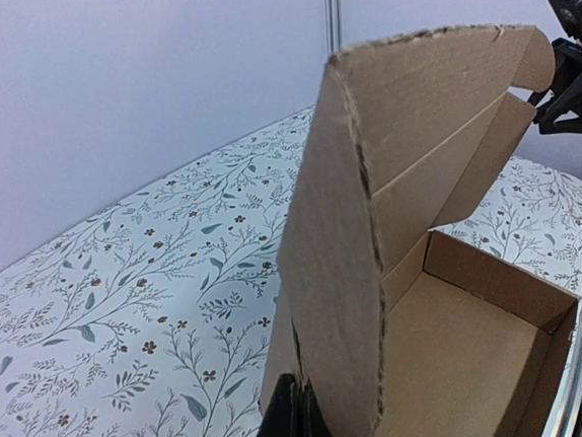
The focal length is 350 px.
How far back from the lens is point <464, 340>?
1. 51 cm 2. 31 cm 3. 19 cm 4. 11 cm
2
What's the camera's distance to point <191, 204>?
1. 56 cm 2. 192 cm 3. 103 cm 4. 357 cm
1
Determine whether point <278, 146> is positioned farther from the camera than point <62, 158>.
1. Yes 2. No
1
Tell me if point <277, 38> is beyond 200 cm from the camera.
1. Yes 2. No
2
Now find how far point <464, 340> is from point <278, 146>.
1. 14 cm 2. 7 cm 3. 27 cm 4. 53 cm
4
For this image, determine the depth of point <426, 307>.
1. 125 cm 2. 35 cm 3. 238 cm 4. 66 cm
2
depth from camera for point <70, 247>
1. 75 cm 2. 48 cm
2
